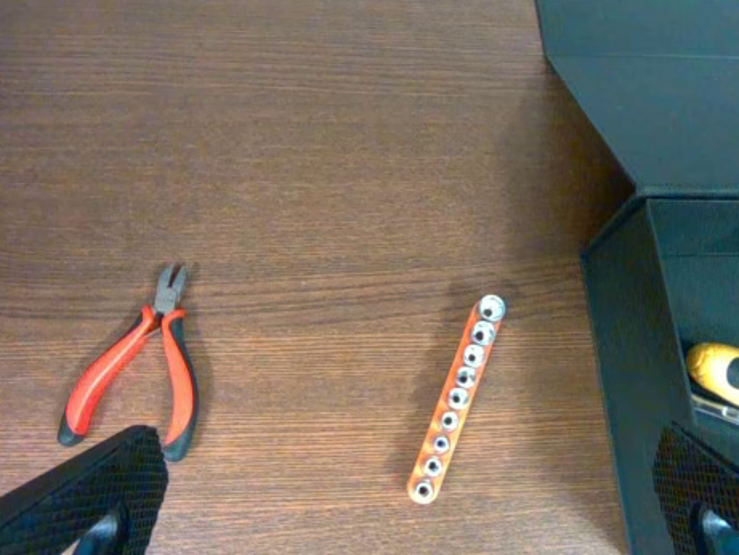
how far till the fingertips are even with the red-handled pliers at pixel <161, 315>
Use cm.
I'd say 18.2 cm.
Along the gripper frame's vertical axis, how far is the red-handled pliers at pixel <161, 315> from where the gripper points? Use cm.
Shift 8.2 cm down.
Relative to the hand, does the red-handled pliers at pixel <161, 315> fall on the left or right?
Looks like left.
